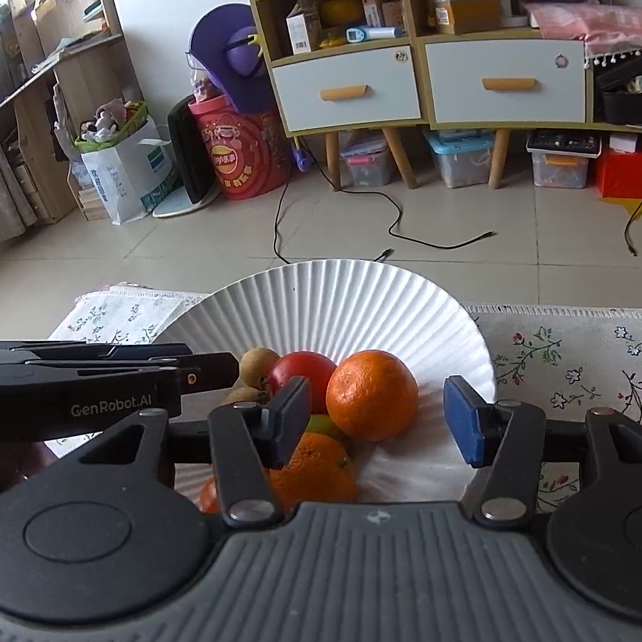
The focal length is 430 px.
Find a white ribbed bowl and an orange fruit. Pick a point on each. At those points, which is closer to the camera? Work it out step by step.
White ribbed bowl: pixel (337, 308), depth ~ 25.6 cm
Orange fruit: pixel (372, 392), depth ~ 17.1 cm
Compare the depths: 17.1 < 25.6
Closer to the camera: orange fruit
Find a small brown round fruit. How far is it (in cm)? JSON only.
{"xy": [257, 363], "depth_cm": 22.3}
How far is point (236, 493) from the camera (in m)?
0.060
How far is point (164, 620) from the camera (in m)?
0.032
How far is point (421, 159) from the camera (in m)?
1.124
